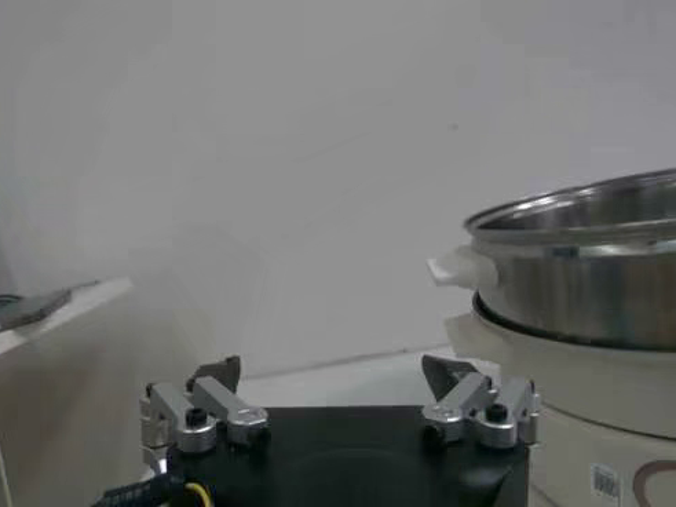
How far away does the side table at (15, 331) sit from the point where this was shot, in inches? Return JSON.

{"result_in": 15.8}

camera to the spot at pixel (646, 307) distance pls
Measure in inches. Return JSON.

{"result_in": 10.2}

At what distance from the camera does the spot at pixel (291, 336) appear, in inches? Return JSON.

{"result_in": 29.1}

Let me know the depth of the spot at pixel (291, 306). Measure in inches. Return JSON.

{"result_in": 28.8}

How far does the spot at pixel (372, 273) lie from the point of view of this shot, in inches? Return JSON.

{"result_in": 28.2}

